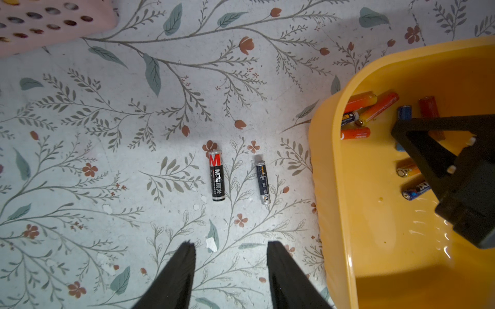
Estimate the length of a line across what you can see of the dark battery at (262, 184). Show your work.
Real size ≈ 4.4 cm
Edge pixels: (259, 160), (266, 204)
Size in pixels = √((266 − 259)² + (204 − 160)²) = 45 px
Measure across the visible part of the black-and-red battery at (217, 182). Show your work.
Real size ≈ 4.7 cm
Edge pixels: (214, 151), (219, 200)
Size in pixels = √((219 − 214)² + (200 − 151)²) = 49 px
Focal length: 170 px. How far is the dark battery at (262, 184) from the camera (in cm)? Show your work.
Distance = focal length × real size ÷ size in pixels = 170 × 4.4 ÷ 45 = 16.6 cm
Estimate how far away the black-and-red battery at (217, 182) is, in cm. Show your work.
Distance = focal length × real size ÷ size in pixels = 170 × 4.7 ÷ 49 = 16.3 cm
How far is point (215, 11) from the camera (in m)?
0.174
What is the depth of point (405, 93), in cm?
18.0
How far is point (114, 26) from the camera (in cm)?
17.1
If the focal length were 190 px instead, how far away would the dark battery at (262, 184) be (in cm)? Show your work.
Distance = focal length × real size ÷ size in pixels = 190 × 4.4 ÷ 45 = 18.6 cm
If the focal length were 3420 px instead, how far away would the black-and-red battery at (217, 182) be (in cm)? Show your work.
Distance = focal length × real size ÷ size in pixels = 3420 × 4.7 ÷ 49 = 328.0 cm
